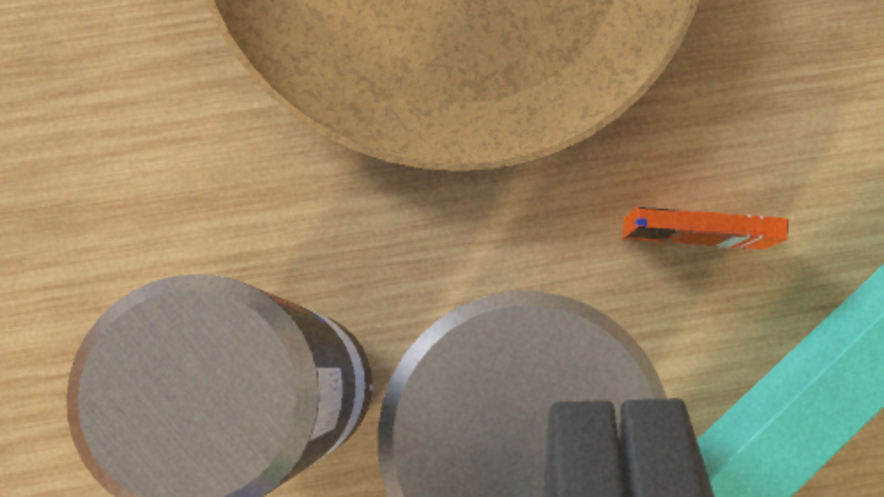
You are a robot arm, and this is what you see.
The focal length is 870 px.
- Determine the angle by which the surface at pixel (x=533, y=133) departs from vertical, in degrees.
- 65 deg
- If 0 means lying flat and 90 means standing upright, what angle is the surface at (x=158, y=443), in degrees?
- 0 deg
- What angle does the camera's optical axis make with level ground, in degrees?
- 82 deg
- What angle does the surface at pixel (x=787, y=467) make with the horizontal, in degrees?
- 0 deg
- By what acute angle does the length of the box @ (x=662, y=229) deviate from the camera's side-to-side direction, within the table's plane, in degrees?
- 4 deg
